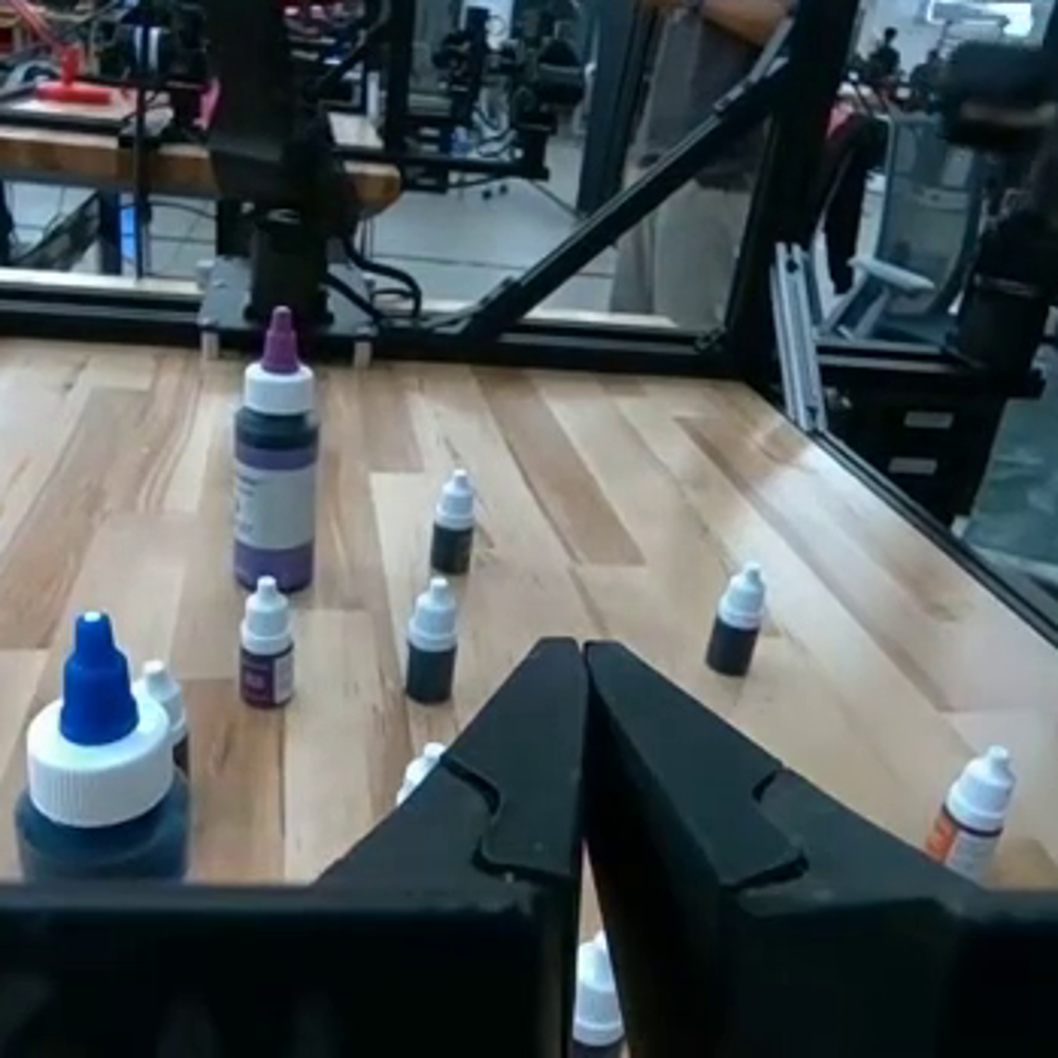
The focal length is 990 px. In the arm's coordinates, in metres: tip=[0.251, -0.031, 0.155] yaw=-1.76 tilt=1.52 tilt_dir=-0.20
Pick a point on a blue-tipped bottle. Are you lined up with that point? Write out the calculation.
Blue-tipped bottle: at (104, 804)
Going straight down, the gripper lands: below the image
Error right in the image ≈ -0.081 m
Error up in the image ≈ 0.062 m
Image right, in the arm's axes = (cos(yaw), sin(yaw)) = (cos(-1.76), sin(-1.76)) = (-0.188, -0.982)
Image up, in the arm's axes = (-sin(yaw), cos(yaw)) = (0.982, -0.188)
Move = error right * image right + error up * image up = -0.081 * (-0.188, -0.982) + 0.062 * (0.982, -0.188) = (0.076, 0.068) m
Target = tip + move = (0.251, -0.031) + (0.076, 0.068) = (0.327, 0.037) m
Length of the move = sqrt(0.076^2 + 0.068^2) = 0.102 m
Lined up (within 0.02 m)? 0.102 >= 0.02, so no
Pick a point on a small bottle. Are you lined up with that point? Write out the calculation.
Small bottle: at (265, 619)
Going straight down, the gripper lands: below the image
Error right in the image ≈ -0.084 m
Error up in the image ≈ 0.213 m
Image right, in the arm's axes = (cos(yaw), sin(yaw)) = (cos(-1.76), sin(-1.76)) = (-0.188, -0.982)
Image up, in the arm's axes = (-sin(yaw), cos(yaw)) = (0.982, -0.188)
Move = error right * image right + error up * image up = -0.084 * (-0.188, -0.982) + 0.213 * (0.982, -0.188) = (0.225, 0.042) m
Target = tip + move = (0.251, -0.031) + (0.225, 0.042) = (0.476, 0.011) m
Length of the move = sqrt(0.225^2 + 0.042^2) = 0.229 m
Lined up (within 0.02 m)? 0.229 >= 0.02, so no
